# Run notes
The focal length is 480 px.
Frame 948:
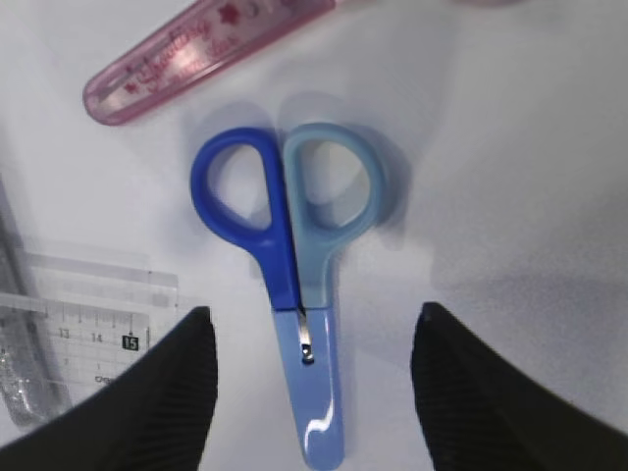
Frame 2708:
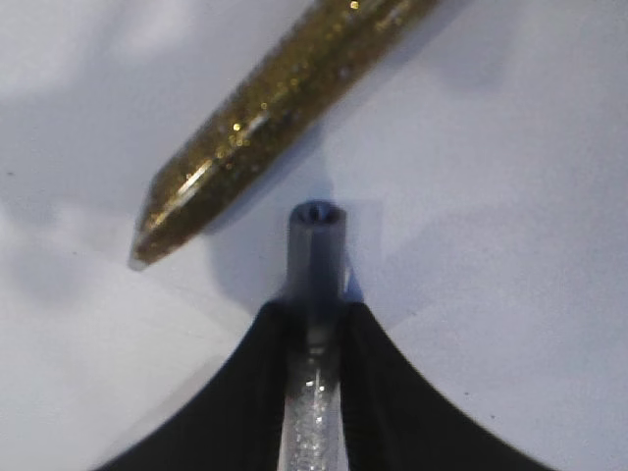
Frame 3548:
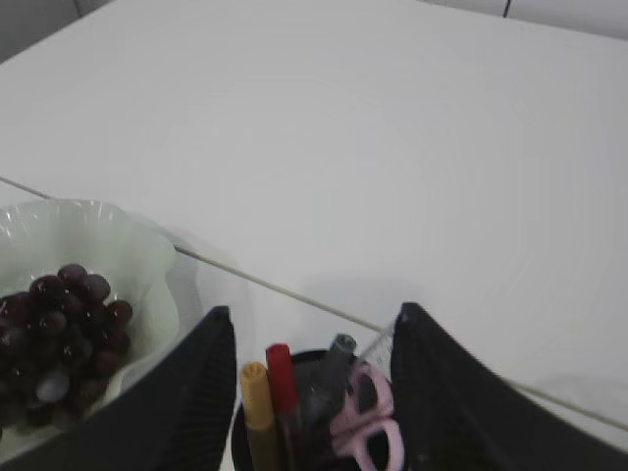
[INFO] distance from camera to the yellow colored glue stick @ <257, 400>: 21.2 centimeters
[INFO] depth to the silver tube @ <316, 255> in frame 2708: 9.8 centimeters
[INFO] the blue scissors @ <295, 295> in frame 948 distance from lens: 14.3 centimeters
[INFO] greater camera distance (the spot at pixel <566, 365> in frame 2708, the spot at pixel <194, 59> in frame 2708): the spot at pixel <566, 365> in frame 2708
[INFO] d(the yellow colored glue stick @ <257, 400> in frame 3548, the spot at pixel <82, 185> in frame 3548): 35.5 centimeters
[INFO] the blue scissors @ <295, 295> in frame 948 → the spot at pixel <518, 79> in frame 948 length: 8.3 centimeters
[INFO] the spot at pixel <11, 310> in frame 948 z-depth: 14.5 centimeters
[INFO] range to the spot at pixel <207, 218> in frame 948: 13.7 centimeters
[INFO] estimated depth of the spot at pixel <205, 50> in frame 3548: 65.3 centimeters
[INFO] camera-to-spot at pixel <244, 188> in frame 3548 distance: 47.1 centimeters
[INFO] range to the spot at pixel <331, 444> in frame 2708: 12.5 centimeters
